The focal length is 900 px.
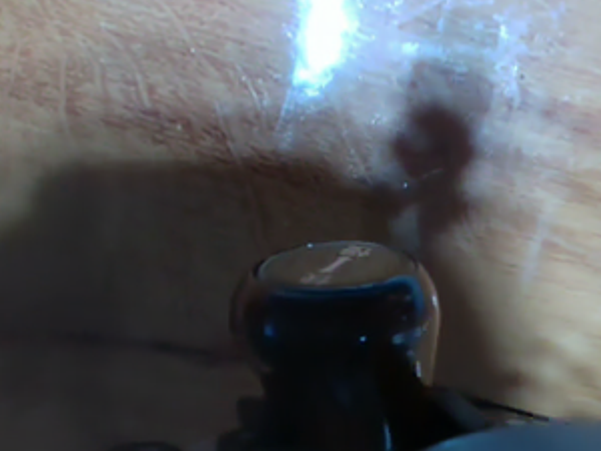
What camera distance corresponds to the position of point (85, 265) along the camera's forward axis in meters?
0.30

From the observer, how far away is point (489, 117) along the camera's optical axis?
0.30 metres

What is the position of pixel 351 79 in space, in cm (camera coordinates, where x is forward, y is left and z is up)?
(29.8, -1.6, 4.8)

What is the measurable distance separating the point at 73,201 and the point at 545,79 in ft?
0.52

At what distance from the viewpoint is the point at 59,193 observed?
11.63 inches

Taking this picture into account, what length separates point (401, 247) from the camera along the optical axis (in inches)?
12.11

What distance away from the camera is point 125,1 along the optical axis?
28.8 cm

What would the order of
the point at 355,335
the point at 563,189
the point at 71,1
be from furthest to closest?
1. the point at 563,189
2. the point at 71,1
3. the point at 355,335

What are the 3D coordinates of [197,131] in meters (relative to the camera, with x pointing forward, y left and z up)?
(0.296, 0.034, 0.031)

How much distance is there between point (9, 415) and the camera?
30.5 centimetres

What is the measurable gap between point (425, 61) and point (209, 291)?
10.4cm

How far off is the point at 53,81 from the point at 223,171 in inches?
2.50

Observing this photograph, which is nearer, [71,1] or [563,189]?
[71,1]

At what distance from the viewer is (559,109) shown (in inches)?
12.01

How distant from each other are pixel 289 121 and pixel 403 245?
56mm

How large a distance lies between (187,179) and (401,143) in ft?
0.23

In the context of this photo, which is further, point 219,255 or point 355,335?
point 219,255

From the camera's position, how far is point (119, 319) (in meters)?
0.30

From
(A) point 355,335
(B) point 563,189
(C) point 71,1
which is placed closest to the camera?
(A) point 355,335

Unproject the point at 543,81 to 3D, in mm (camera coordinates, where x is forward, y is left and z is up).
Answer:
(303, -78, 47)

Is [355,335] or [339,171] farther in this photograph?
[339,171]

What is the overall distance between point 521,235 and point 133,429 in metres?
0.15

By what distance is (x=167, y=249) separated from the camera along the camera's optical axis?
30.1cm
